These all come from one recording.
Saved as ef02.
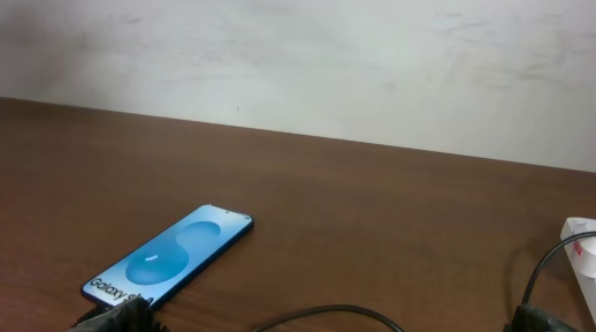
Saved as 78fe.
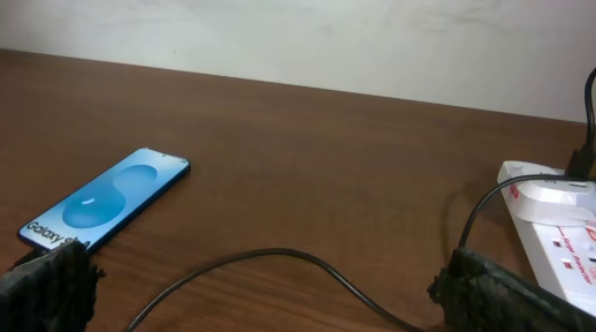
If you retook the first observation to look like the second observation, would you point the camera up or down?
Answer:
down
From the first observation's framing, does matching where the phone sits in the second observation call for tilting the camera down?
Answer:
yes
